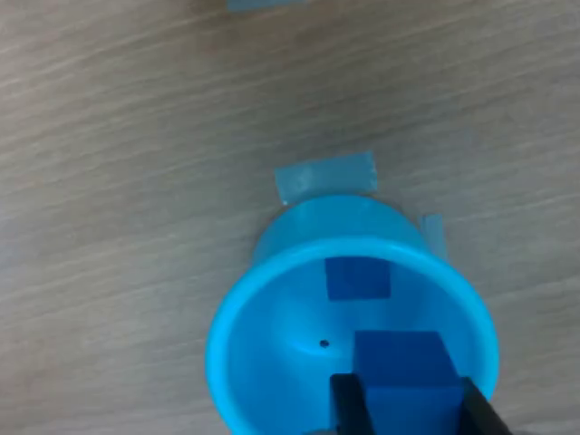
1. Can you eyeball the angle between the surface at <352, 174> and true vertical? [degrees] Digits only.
90
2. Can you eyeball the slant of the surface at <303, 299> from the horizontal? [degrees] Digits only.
2
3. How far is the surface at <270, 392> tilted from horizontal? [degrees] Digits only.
88
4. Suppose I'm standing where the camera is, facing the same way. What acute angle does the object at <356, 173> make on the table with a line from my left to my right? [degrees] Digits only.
10
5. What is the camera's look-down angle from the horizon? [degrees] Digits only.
69
